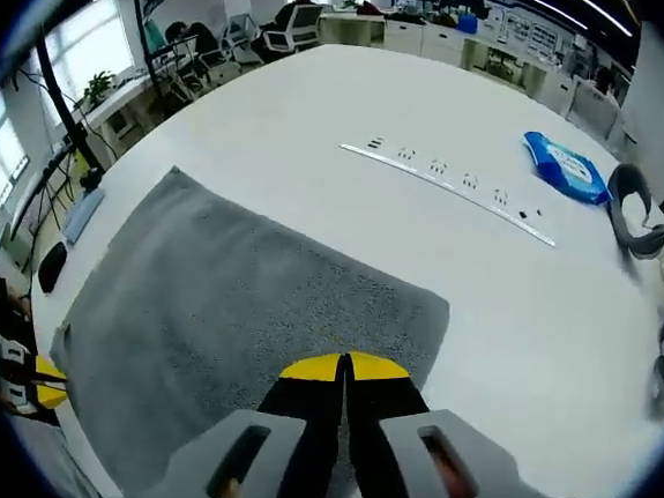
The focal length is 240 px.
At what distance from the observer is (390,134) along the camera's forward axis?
0.296 m

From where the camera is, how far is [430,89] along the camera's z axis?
39.6cm

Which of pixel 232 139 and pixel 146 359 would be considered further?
pixel 232 139

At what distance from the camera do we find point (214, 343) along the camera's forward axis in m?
0.164

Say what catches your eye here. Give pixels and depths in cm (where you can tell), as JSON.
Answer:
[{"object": "blue packet", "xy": [565, 165]}, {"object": "towel", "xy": [232, 321], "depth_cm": 17.4}, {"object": "long white strip", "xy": [452, 183], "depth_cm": 24.2}]

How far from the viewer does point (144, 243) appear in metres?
0.222

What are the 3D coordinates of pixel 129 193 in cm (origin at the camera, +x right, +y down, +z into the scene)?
(-32.1, -8.5, 28.0)

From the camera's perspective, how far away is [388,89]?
389 millimetres

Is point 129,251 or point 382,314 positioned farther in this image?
point 129,251

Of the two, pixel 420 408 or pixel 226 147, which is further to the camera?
pixel 226 147

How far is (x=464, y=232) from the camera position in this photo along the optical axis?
0.207m

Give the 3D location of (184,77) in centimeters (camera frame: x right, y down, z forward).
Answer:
(-120.8, -137.0, 133.3)

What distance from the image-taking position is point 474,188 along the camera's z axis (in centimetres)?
23.7

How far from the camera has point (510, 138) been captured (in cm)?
30.2

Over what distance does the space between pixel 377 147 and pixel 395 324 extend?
214mm

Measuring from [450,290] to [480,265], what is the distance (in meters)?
0.042

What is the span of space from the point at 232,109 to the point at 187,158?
0.157 m

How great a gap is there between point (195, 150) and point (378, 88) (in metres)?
0.350
